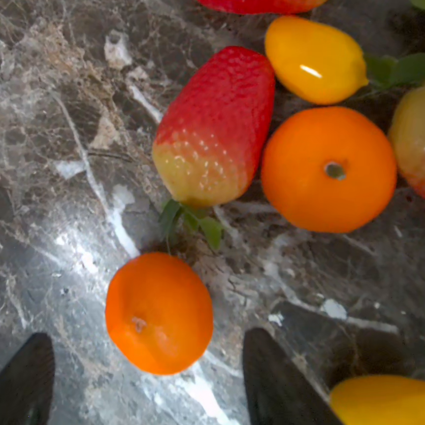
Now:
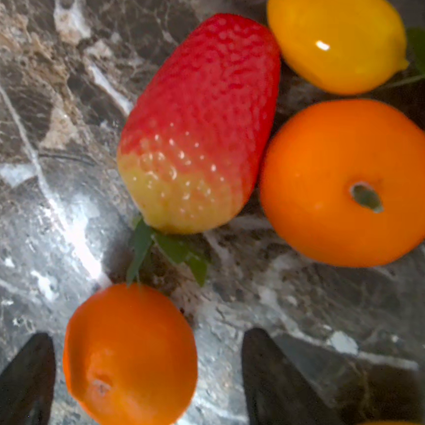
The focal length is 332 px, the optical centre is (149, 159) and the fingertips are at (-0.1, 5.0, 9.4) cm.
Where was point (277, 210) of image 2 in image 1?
[273, 186]
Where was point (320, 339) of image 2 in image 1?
[315, 305]
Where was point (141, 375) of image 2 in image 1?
[169, 313]
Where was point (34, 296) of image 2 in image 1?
[79, 269]
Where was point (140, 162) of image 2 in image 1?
[171, 149]
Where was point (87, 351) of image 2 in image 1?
[128, 296]
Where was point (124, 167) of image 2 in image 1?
[159, 154]
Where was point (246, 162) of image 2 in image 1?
[249, 149]
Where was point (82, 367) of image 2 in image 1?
[124, 308]
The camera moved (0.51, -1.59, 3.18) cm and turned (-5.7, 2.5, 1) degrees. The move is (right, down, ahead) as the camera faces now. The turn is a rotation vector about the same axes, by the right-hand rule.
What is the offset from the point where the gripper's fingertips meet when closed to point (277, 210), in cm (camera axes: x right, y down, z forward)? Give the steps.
Same point in image 1: (273, 186)
Lens distortion: small
With the camera's turn undone = (273, 186) rotated by (5.7, -2.5, -1) degrees = (257, 151)
Shift in y = 151 - 210 = -59 px
Pixels from centre = 151 - 159 = -8 px
Depth = (focal length × move down - pixels from centre × move ahead) / shift = (332 × (-1.59) - (-8) × 3.18) / (-59) = (-527.88 - (-25.44)) / (-59) = -502.44 / (-59) = 8.5 cm
Right of the camera = (x - centre x) × depth / focal length = (277 - 149) × 8.5 / 332 = 3.3 cm
Down from the camera = (y - centre y) × depth / focal length = (210 - 159) × 8.5 / 332 = 1.3 cm
Offset = (right, down, depth) - fingertips = (3.3, 1.3, 8.5) - (-0.1, 5.0, 9.4) = (3.4, -3.7, -0.9) cm
Between the fingers? no
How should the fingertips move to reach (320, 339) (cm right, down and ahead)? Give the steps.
Same point in image 1: (315, 305)
Lens distortion: small
With the camera's turn undone = (315, 305) rotated by (5.7, -2.5, -1) degrees = (294, 262)
Shift in y = 262 - 339 = -77 px
Pixels from centre = 262 - 159 = 103 px
Depth = (focal length × move down - pixels from centre × move ahead) / shift = (332 × (-1.59) - 103 × 3.18) / (-77) = (-527.88 - 327.54) / (-77) = -855.42 / (-77) = 11.1 cm
Right of the camera ≈ 5.7 cm
Down from the camera ≈ 5.6 cm
Offset = (right, down, depth) - fingertips = (5.7, 5.6, 11.1) - (-0.1, 5.0, 9.4) = (5.8, 0.6, 1.7) cm
Between the fingers? no
